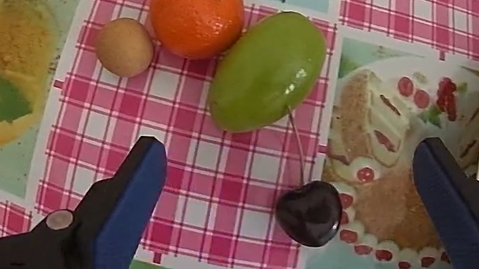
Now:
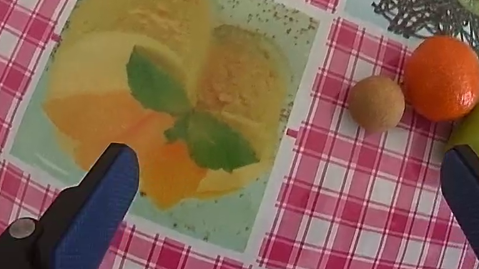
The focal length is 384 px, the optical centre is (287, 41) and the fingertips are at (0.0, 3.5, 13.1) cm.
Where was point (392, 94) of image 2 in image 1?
[122, 34]
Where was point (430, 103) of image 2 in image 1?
[166, 36]
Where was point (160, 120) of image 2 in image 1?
out of view
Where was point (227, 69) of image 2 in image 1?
[10, 33]
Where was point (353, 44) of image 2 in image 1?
out of view
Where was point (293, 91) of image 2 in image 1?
[60, 45]
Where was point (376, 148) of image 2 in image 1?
[140, 94]
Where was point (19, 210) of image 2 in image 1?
out of view
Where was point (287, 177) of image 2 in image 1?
[54, 126]
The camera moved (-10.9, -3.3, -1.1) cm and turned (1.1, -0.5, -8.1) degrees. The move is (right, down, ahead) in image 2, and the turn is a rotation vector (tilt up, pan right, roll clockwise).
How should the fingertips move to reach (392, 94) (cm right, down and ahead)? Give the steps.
Same point in image 1: (122, 34)
Lens distortion: noticeable, but triangulation still works here
Corrected for the turn = (122, 34) rotated by (-1.1, 0.5, 8.1) degrees = (128, 19)
Parallax in x = 128 − 392 = -264 px
Pixels from centre = 128 − 287 = -159 px
Depth = (focal length × move right − pixels from centre × move ahead) ÷ parallax = (384 × (-10.9) − (-159) × (-1.1)) ÷ (-264) = (-4185.6 − 174.9) ÷ (-264) = -4360.5 ÷ (-264) = 16.5 cm
Right of the camera ≈ 4.6 cm
Down from the camera ≈ 2.4 cm
From the fingertips = (right, down, depth) − fingertips = (4.6, 2.4, 16.5) − (0.0, 3.5, 13.1) = (4.6, -1.1, 3.4) cm
If I closed now, would that point be between the fingertips? no
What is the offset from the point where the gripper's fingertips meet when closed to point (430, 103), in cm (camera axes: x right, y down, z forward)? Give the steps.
Same point in image 1: (166, 36)
Lens distortion: small
Corrected for the turn = (166, 36) rotated by (-1.1, 0.5, 8.1) degrees = (171, 27)
Parallax in x = 171 − 430 = -259 px
Pixels from centre = 171 − 287 = -116 px
Depth = (focal length × move right − pixels from centre × move ahead) ÷ parallax = (384 × (-10.9) − (-116) × (-1.1)) ÷ (-259) = (-4185.6 − 127.6) ÷ (-259) = -4313.2 ÷ (-259) = 16.7 cm
Right of the camera ≈ 6.6 cm
Down from the camera ≈ 2.8 cm
From the fingertips = (right, down, depth) − fingertips = (6.6, 2.8, 16.7) − (0.0, 3.5, 13.1) = (6.6, -0.7, 3.6) cm
If I closed now, would that point be between the fingertips? no
